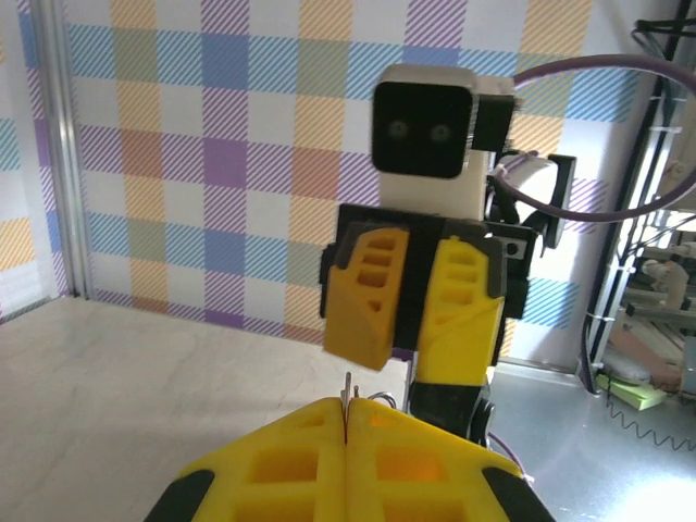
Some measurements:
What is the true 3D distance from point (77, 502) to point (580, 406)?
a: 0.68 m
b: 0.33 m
a
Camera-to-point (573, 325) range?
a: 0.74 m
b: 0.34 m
a
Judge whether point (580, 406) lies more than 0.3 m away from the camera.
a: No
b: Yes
b
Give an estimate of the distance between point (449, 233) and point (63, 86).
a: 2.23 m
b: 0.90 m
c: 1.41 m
b
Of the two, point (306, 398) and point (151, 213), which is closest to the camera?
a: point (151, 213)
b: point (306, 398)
b
